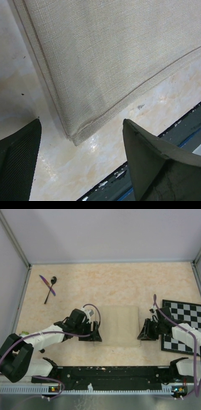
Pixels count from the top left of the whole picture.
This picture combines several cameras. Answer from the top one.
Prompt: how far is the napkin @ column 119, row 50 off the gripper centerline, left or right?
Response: 34 mm right

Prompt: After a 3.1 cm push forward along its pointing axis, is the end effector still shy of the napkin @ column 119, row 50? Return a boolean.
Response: true

